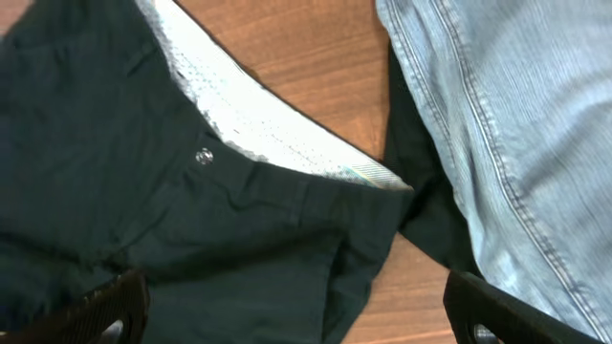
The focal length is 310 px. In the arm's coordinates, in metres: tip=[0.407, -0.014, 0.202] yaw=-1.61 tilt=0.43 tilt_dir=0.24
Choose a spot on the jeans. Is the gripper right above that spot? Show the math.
Jeans: at (517, 124)
Spot straight below the gripper: (330, 203)
Error right in the image ~ 0.142 m
Error up in the image ~ 0.069 m
Image right, in the arm's axes = (cos(yaw), sin(yaw)) = (cos(-1.61), sin(-1.61)) = (-0.039, -0.999)
Image up, in the arm's axes = (-sin(yaw), cos(yaw)) = (0.999, -0.039)
Move = error right * image right + error up * image up = 0.142 * (-0.039, -0.999) + 0.069 * (0.999, -0.039) = (0.063, -0.145) m
Goal = tip + move = (0.407, -0.014) + (0.063, -0.145) = (0.470, -0.159) m
Distance to move = sqrt(0.063**2 + (-0.145)**2) = 0.158 m
Lined up (within 0.02 m)? 0.158 >= 0.02, so no
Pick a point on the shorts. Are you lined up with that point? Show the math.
Shorts: at (143, 191)
Spot straight below the gripper: (330, 203)
Error right in the image ~ -0.202 m
Error up in the image ~ 0.006 m
Image right, in the arm's axes = (cos(yaw), sin(yaw)) = (cos(-1.61), sin(-1.61)) = (-0.039, -0.999)
Image up, in the arm's axes = (-sin(yaw), cos(yaw)) = (0.999, -0.039)
Move = error right * image right + error up * image up = -0.202 * (-0.039, -0.999) + 0.006 * (0.999, -0.039) = (0.014, 0.202) m
Goal = tip + move = (0.407, -0.014) + (0.014, 0.202) = (0.421, 0.188) m
Distance to move = sqrt(0.014**2 + 0.202**2) = 0.202 m
Lined up (within 0.02 m)? 0.202 >= 0.02, so no
